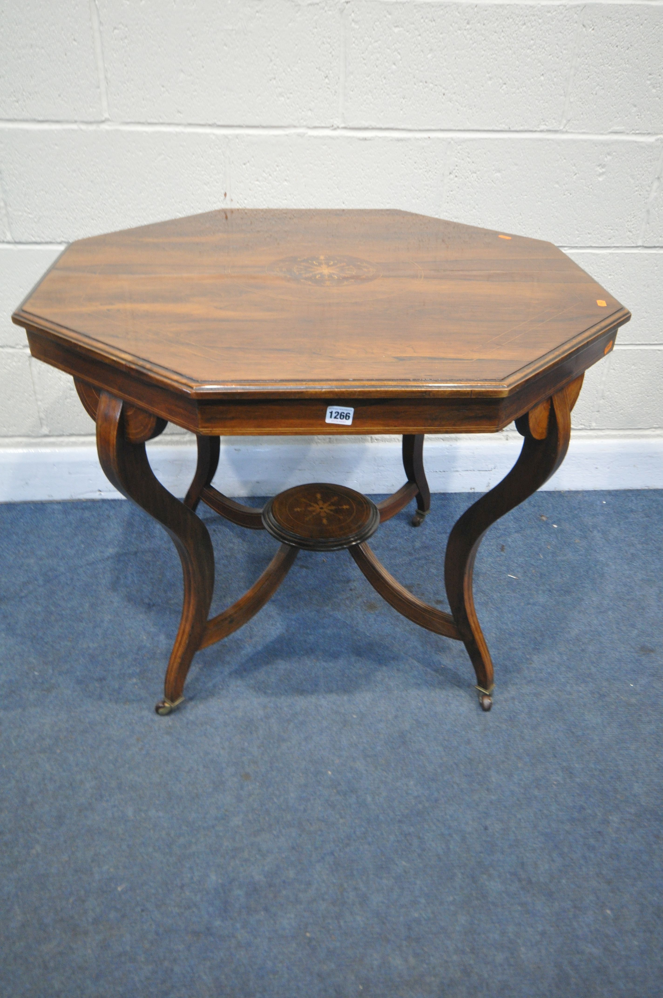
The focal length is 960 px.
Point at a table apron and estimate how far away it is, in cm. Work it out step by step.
Position in the image: (315, 408)
Edges: (31, 352), (610, 348)
Apparent size = sqrt((610 - 31)**2 + (352 - 348)**2) = 579 px
Physical size ~ 77.8 cm
Distance from the camera = focal length * physical size / apparent size = 960 * 77.8 / 579 = 129.0 cm
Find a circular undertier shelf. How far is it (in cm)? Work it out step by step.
Position in the image: (320, 517)
Edges: (263, 515), (378, 518)
Apparent size = sqrt((378 - 263)**2 + (518 - 515)**2) = 115 px
Physical size ~ 21.9 cm
Distance from the camera = focal length * physical size / apparent size = 960 * 21.9 / 115 = 182.8 cm
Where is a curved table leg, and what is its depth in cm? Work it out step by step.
Position in the image: (489, 511)
Edges: (480, 702), (570, 385)
Apparent size = sqrt((570 - 480)**2 + (702 - 385)**2) = 330 px
Physical size ~ 53.8 cm
Distance from the camera = focal length * physical size / apparent size = 960 * 53.8 / 330 = 156.5 cm
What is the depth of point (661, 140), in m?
1.992
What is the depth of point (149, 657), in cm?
181.5
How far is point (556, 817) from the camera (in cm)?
154.7
